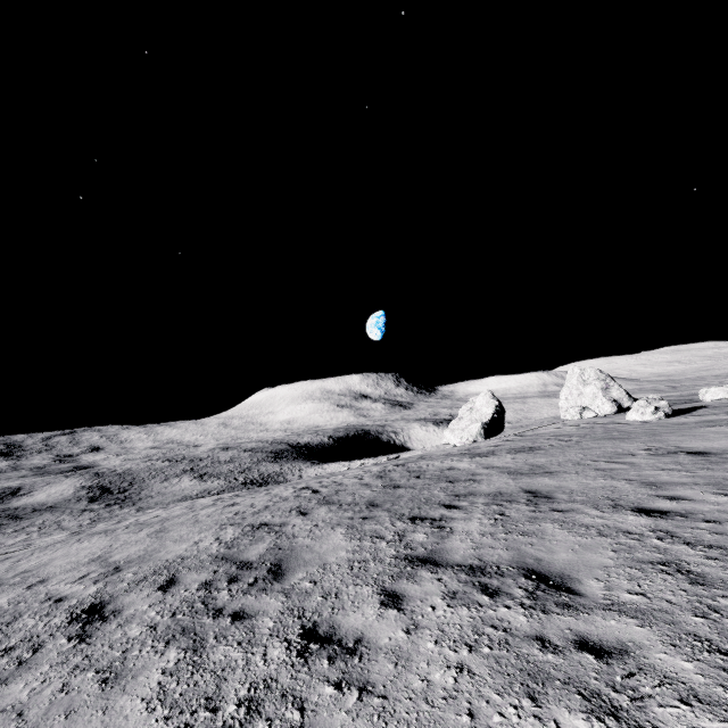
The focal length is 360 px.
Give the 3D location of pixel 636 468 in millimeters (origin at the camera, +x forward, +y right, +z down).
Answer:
(9562, 7157, 2734)

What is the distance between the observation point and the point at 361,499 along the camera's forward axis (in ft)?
35.7

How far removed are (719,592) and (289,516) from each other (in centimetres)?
861

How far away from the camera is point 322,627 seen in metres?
4.26

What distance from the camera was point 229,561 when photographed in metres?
7.03

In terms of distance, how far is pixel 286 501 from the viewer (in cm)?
1291

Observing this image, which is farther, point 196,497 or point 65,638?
point 196,497

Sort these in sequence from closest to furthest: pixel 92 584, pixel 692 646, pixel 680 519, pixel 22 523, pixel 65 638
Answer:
1. pixel 692 646
2. pixel 65 638
3. pixel 680 519
4. pixel 92 584
5. pixel 22 523

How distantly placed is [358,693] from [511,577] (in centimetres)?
249

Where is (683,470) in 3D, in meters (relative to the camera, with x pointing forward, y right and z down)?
(8.62, 7.56, 2.52)

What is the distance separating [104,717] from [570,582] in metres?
5.01

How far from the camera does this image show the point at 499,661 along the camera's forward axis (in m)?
3.28

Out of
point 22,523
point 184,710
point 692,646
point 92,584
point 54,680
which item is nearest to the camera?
point 692,646

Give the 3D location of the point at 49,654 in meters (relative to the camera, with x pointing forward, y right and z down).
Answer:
(4.59, -3.97, 3.67)

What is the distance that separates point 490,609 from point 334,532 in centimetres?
432

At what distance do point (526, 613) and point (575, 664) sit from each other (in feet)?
2.70

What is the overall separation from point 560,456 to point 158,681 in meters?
12.9

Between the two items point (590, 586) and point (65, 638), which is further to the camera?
point (65, 638)

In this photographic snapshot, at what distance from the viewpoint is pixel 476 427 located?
125ft

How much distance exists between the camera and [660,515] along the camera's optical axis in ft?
19.6

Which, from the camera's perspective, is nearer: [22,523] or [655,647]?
[655,647]

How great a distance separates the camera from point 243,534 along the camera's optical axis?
29.0 ft

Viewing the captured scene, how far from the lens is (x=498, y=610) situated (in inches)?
159
